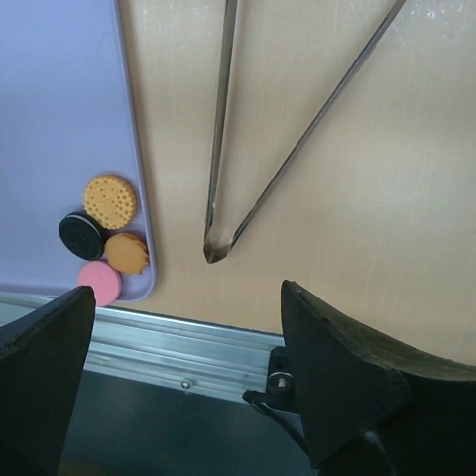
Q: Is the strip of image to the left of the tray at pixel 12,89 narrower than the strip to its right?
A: yes
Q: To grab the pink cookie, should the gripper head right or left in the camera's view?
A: left
